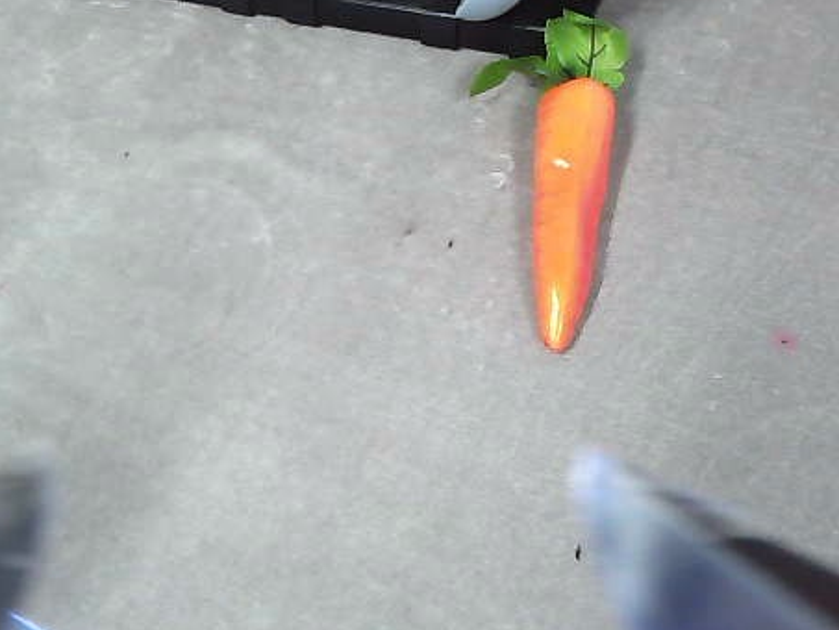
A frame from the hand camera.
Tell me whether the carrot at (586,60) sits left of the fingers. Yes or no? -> no
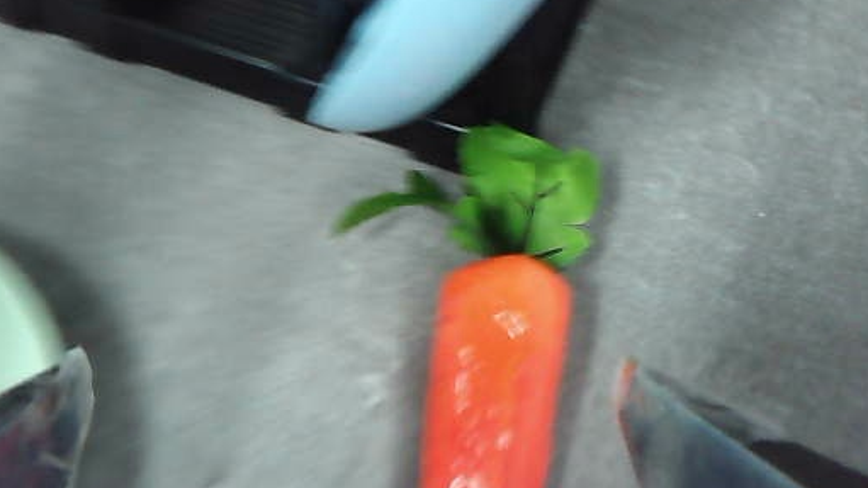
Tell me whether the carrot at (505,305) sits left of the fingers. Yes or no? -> no
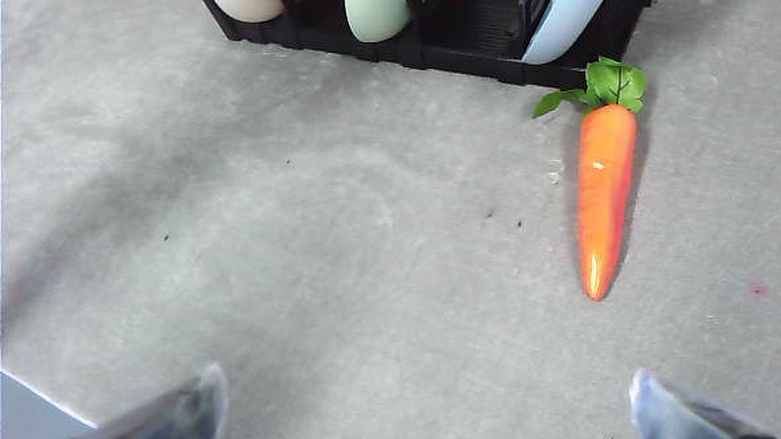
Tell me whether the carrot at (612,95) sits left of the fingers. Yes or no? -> no
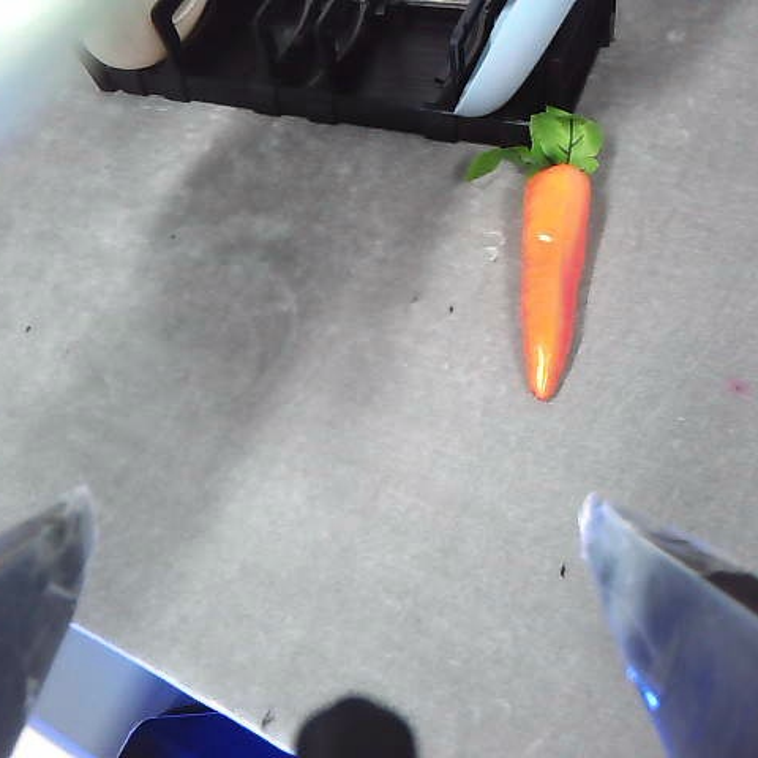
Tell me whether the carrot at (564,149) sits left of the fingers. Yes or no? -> no
